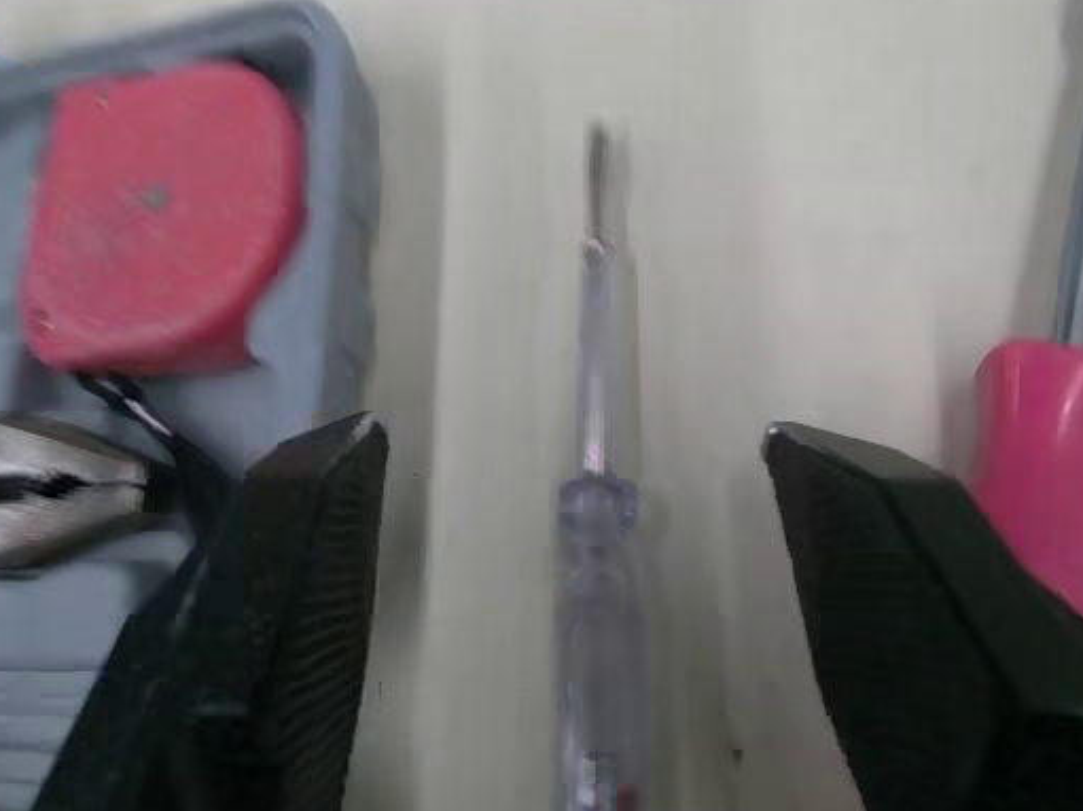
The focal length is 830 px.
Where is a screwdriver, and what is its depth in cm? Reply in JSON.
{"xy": [602, 629], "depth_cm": 11.9}
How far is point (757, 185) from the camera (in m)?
0.132
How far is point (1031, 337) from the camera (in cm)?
11.3
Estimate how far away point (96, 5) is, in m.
0.196
